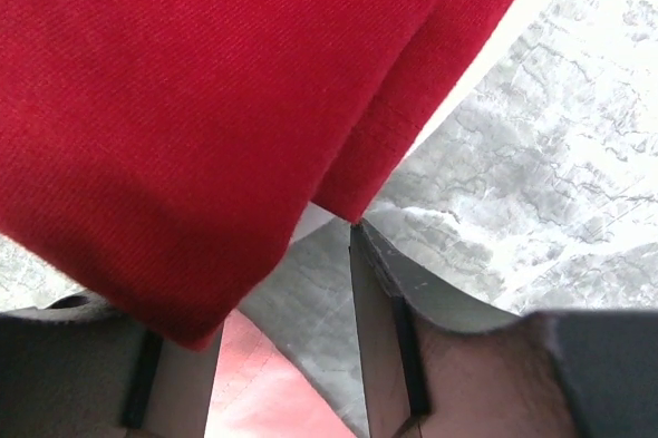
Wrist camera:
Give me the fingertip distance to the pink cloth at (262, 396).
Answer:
7.0 cm.
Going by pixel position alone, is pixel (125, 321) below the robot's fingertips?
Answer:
Yes.
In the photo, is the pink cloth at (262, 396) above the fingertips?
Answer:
No.
